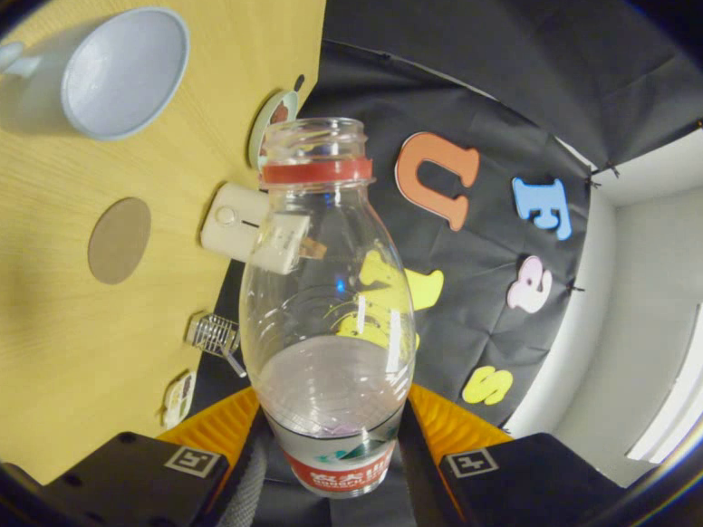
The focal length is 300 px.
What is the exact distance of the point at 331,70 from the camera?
820mm

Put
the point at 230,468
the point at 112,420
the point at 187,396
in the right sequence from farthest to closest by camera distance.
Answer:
1. the point at 187,396
2. the point at 112,420
3. the point at 230,468

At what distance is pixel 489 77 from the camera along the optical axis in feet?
2.64

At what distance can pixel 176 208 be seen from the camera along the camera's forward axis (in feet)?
1.13

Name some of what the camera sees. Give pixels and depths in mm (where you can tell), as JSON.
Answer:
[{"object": "clear plastic bottle", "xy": [329, 292]}, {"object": "white cup", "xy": [119, 74]}, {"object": "small white box", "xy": [235, 220], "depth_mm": 421}, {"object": "little wire basket", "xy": [215, 333]}, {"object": "plate", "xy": [268, 115], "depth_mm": 448}, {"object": "wooden worktop", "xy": [19, 320]}]

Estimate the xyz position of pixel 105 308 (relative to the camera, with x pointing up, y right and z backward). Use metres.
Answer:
(-0.059, -0.284, -0.254)

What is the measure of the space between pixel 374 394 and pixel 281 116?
610mm

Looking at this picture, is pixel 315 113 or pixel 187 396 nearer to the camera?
pixel 187 396

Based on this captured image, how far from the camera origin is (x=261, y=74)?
1.245 ft

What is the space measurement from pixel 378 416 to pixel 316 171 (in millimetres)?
94

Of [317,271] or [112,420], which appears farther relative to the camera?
[112,420]

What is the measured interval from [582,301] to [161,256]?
6.120 ft

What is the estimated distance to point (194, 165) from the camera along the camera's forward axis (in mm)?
343

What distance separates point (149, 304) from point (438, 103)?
44.21 inches

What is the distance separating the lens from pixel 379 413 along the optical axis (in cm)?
9.2

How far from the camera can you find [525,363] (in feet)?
3.64

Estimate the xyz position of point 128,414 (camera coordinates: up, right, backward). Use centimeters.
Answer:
(-28.5, -36.2, -31.9)

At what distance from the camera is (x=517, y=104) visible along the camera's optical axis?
2.978 feet
